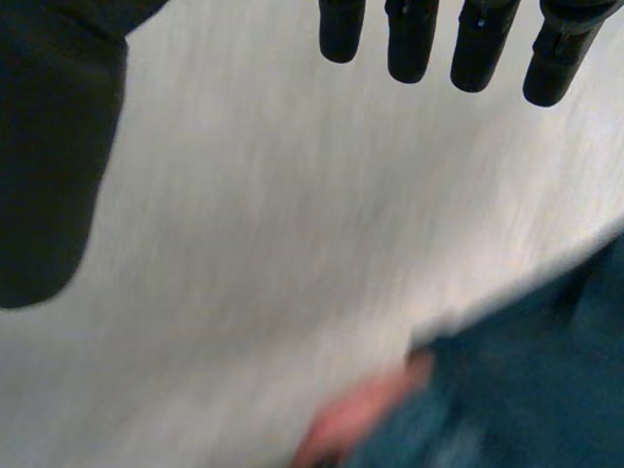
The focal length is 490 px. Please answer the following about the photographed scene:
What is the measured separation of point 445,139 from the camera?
2.604ft

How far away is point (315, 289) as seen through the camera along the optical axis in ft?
2.747

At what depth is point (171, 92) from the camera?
0.609 m

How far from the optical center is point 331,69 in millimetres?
671

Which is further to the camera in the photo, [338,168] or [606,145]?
[606,145]

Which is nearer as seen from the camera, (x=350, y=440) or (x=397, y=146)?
(x=350, y=440)

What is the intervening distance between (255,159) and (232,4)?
0.199m

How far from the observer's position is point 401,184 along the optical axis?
802 millimetres

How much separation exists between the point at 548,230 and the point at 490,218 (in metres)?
0.169

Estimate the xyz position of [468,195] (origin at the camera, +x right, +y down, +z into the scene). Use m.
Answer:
(0.282, -0.069, 0.868)

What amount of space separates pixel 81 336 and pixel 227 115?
1.280ft

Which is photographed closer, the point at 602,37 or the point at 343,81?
the point at 343,81

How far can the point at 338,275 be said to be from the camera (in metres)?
0.841

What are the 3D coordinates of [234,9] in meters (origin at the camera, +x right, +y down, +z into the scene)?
(-0.093, -0.272, 0.594)

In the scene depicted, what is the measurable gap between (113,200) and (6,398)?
358mm

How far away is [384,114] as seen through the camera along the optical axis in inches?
28.85

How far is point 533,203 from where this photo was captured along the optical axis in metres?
0.940
